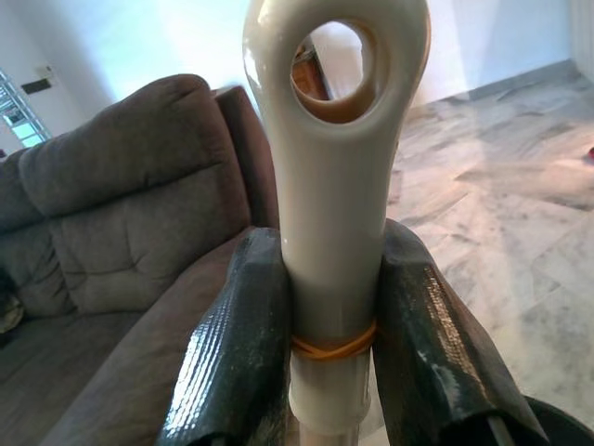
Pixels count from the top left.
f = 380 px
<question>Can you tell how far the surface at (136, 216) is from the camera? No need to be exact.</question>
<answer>Approx. 902 mm.</answer>
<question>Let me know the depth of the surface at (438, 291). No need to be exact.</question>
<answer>Approx. 66 mm.</answer>
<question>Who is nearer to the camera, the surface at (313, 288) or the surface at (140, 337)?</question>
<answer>The surface at (313, 288).</answer>
